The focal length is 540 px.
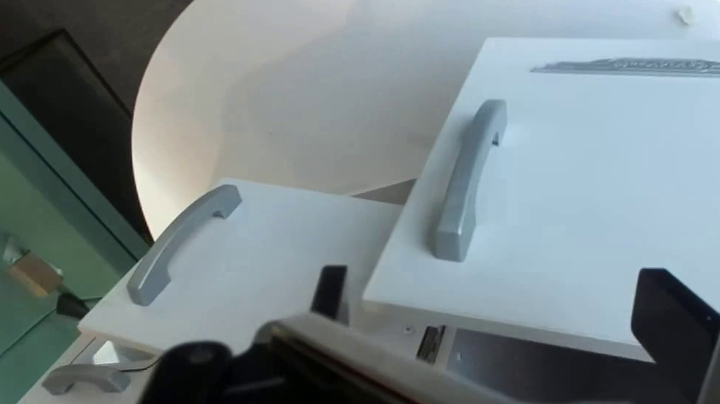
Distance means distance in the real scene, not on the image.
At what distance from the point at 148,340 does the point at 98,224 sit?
1.518 metres

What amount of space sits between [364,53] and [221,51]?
0.602 ft

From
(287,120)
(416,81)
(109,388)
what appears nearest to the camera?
(109,388)

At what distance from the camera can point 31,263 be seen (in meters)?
1.871

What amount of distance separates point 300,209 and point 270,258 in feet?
0.203

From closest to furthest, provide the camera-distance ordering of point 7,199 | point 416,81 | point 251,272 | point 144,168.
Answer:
1. point 251,272
2. point 416,81
3. point 144,168
4. point 7,199

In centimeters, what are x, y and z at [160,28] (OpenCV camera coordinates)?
(-58.4, -51.2, 163.6)

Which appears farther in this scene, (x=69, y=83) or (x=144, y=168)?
(x=69, y=83)

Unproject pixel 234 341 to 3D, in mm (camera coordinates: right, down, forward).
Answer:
(-82, 92, 359)

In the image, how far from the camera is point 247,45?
2.098 feet

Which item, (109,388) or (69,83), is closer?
(109,388)

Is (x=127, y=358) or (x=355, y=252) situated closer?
(x=355, y=252)

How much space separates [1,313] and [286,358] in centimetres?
218.0

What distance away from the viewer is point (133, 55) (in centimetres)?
172.9

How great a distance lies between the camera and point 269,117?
0.692 m

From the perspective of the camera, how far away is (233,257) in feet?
1.396

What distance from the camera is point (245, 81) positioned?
2.201ft

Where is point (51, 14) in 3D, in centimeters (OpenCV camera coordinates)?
(-94.5, -57.9, 172.9)

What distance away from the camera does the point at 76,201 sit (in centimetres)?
169.0

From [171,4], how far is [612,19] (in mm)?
1393

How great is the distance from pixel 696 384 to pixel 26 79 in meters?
2.232

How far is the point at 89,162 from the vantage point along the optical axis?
2030mm

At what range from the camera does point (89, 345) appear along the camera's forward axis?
56.5cm
